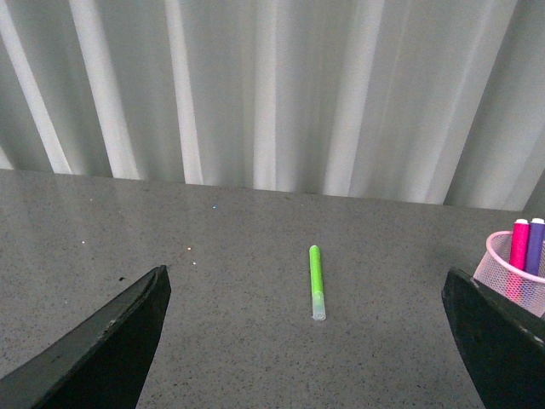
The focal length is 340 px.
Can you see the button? No
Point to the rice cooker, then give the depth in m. I can't tell, because I don't see any rice cooker.
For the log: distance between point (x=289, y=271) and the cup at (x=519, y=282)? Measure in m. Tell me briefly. Around 0.277 meters, point to point.
